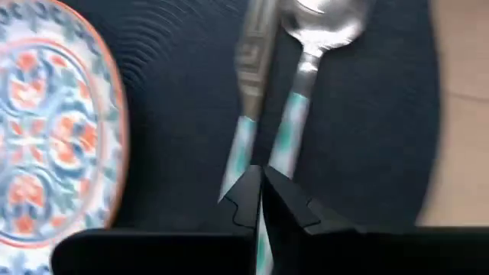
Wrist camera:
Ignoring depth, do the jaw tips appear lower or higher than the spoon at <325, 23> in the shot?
Lower.
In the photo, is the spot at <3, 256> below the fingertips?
Yes.
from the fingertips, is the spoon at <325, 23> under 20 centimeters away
Yes.
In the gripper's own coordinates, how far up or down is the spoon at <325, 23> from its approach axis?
Up 6.6 centimeters.
